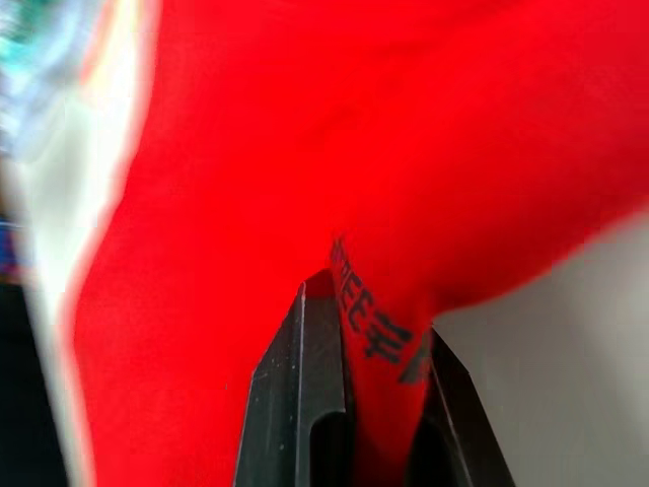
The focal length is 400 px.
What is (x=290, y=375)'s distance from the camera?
0.06 meters

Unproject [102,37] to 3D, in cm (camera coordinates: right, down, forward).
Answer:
(-14.3, -13.2, 25.2)

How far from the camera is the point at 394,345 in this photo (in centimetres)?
6.1

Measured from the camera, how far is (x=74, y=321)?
0.17 metres

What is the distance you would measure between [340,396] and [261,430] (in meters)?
0.01

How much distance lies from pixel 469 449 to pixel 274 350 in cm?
3.2

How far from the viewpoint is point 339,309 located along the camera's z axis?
2.62 inches

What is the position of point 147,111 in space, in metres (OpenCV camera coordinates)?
(-0.081, -0.059, 0.179)

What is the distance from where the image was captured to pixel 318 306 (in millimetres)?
68

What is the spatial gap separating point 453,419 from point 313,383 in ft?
0.07

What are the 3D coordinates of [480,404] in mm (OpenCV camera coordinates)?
(24, 25, 60)

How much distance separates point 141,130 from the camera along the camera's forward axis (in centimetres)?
18.0

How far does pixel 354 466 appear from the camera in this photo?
0.191ft

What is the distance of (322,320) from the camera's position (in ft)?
0.21

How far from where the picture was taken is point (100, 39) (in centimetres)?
25.5
